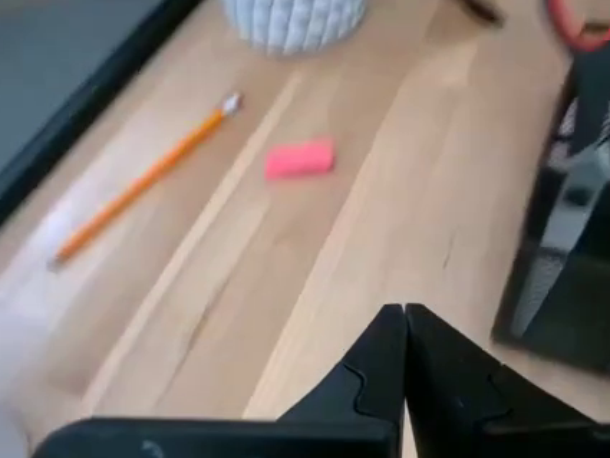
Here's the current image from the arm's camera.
> Point (210, 279) vs point (168, 158): is the first one nearer the camera? (Y/N)
Y.
> Which of point (402, 300) and point (9, 160) is the camera farther from? Answer in a sentence.
Point (9, 160) is the farther one.
> Report the depth value at point (320, 220). Measure in cm. Tell me briefly.
Approximately 30.5cm.
> Which lies at the greater depth: point (5, 139) or point (312, 454)? Answer in a sentence.
Point (5, 139) is farther.
> Estimate, in the real 3D scene, the distance from point (168, 158) to point (402, 300). Measure in cm. Tell me briefly.
Somewhere around 20.9cm.
